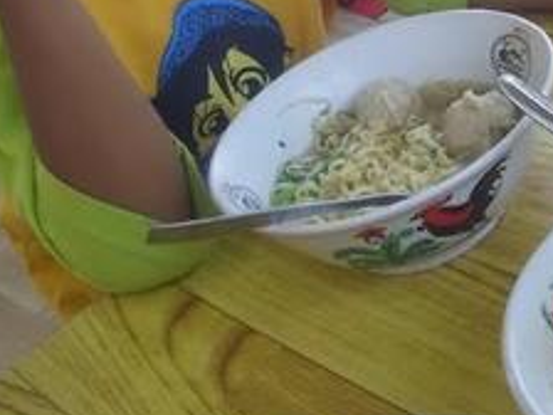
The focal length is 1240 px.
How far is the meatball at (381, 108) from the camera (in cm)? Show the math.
Edge pixels: (350, 105), (420, 105)
True size across the view: about 5.2 cm
Apparent size = 420 - 350 = 70 px
Distance = focal length * true size / apparent size = 1240 * 5.2 / 70 = 92.1 cm
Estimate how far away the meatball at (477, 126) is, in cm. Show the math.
Edge pixels: (447, 151), (505, 98)
True size across the view: about 5.3 cm
Apparent size = sqrt((505 - 447)^2 + (151 - 98)^2) = 79 px
Distance = focal length * true size / apparent size = 1240 * 5.3 / 79 = 83.2 cm
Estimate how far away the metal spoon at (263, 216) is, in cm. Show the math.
Edge pixels: (149, 233), (406, 200)
True size across the view: about 16.4 cm
Apparent size = sqrt((406 - 149)^2 + (233 - 200)^2) = 259 px
Distance = focal length * true size / apparent size = 1240 * 16.4 / 259 = 78.5 cm
